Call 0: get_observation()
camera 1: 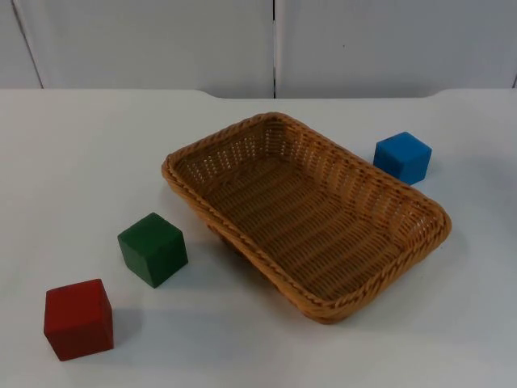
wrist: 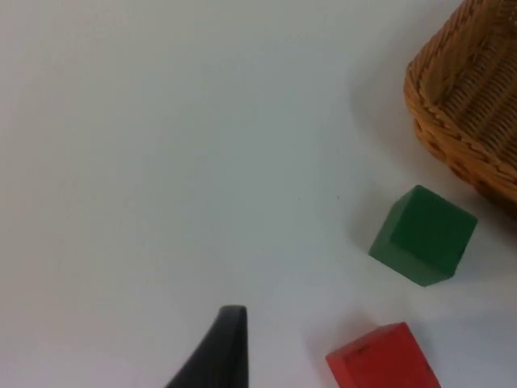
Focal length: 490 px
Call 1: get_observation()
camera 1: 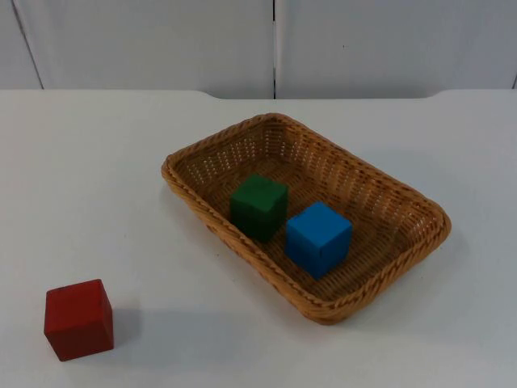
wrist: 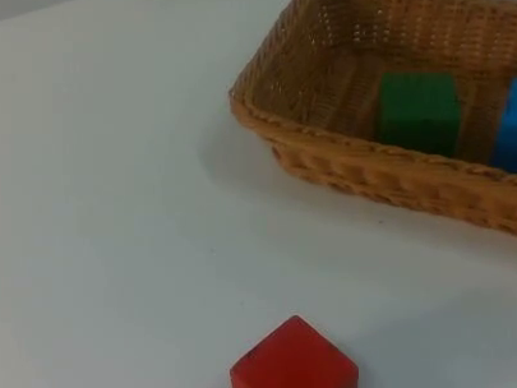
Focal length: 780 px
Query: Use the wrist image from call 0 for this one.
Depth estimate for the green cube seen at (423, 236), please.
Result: 342 millimetres
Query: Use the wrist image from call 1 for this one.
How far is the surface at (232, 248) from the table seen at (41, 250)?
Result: 131 millimetres
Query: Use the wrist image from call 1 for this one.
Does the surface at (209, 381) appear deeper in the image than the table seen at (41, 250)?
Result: no
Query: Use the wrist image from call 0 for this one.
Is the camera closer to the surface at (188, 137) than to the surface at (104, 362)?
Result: no
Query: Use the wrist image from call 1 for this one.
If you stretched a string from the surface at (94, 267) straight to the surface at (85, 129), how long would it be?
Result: 144 millimetres
